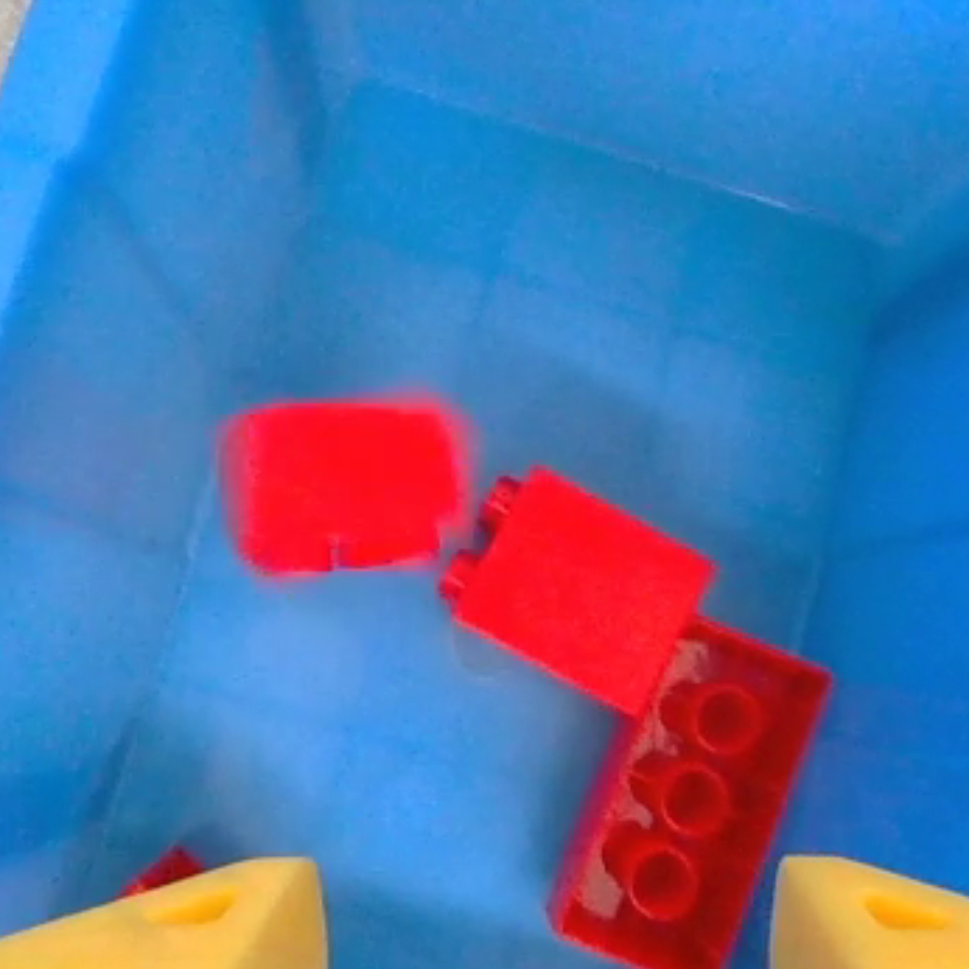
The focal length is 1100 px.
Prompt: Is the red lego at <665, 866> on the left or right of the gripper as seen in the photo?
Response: Right

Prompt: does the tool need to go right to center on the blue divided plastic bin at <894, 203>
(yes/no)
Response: Yes

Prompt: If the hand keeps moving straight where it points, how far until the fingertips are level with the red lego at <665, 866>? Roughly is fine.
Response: 4 in

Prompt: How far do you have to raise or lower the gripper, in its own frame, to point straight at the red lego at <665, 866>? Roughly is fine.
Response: 3 in down

